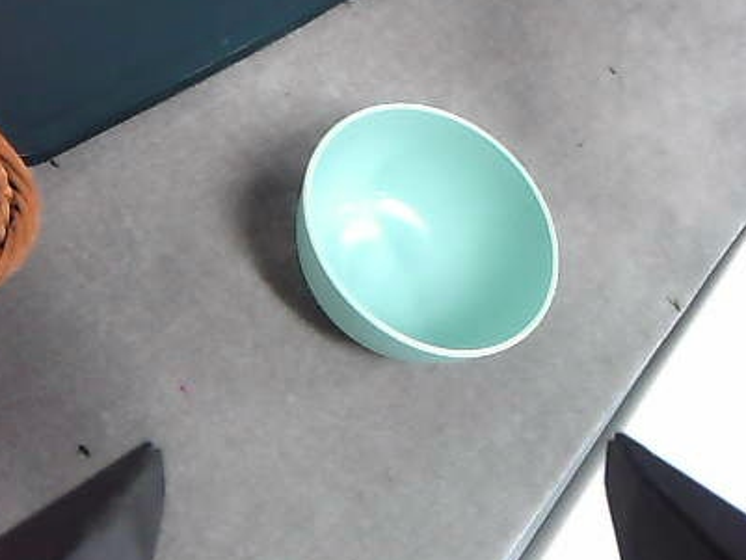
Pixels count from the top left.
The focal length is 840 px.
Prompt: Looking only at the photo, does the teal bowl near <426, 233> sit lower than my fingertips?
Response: no

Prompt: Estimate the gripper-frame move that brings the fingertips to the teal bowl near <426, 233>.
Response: 1.8 centimeters right / 6.3 centimeters down / 29.2 centimeters forward

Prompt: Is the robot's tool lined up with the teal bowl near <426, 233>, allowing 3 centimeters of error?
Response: no

